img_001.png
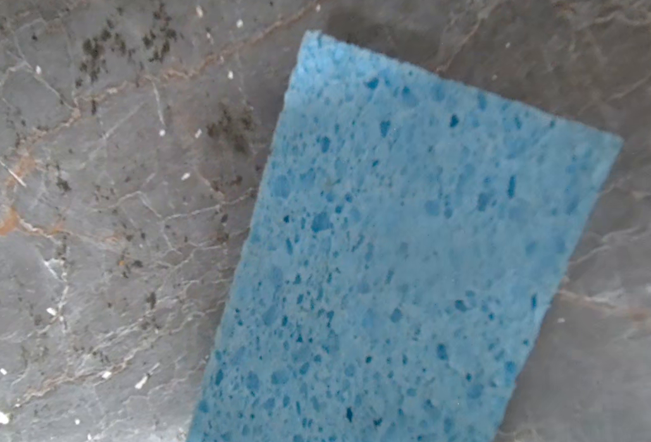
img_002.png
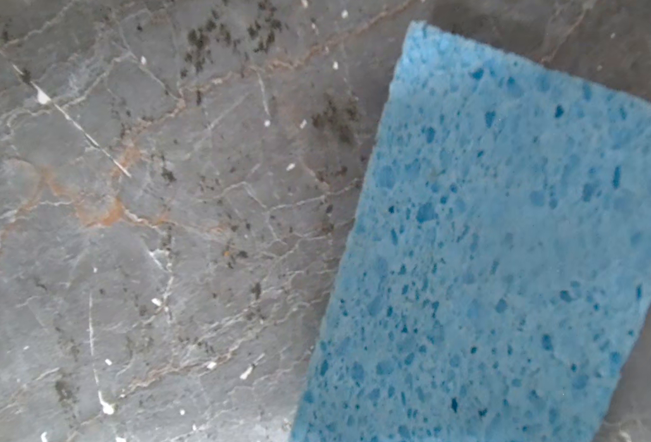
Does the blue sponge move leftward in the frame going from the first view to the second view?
no
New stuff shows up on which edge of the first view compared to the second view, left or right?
right
